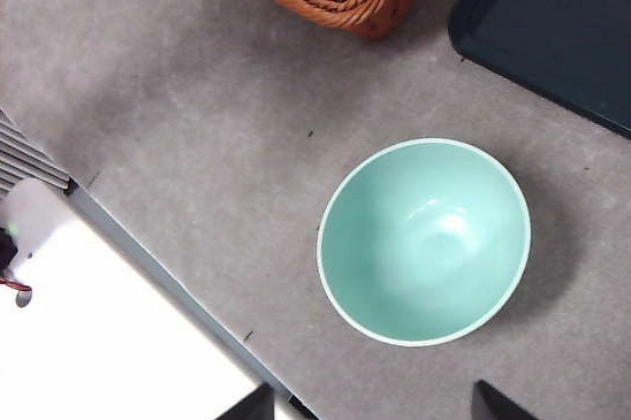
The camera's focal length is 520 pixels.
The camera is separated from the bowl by 0.34 m.
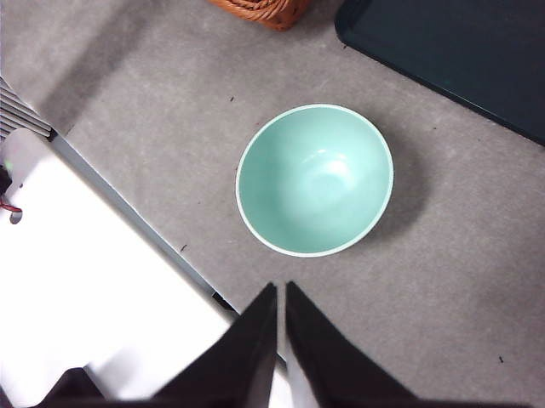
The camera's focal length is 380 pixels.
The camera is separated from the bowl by 0.34 m.
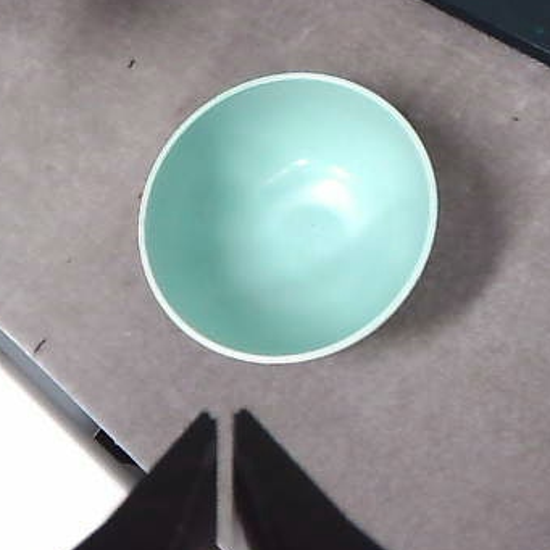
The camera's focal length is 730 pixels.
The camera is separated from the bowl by 0.34 m.
